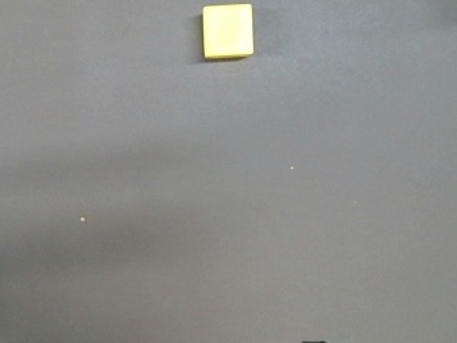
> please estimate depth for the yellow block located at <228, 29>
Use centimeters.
51
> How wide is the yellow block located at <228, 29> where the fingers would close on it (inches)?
2
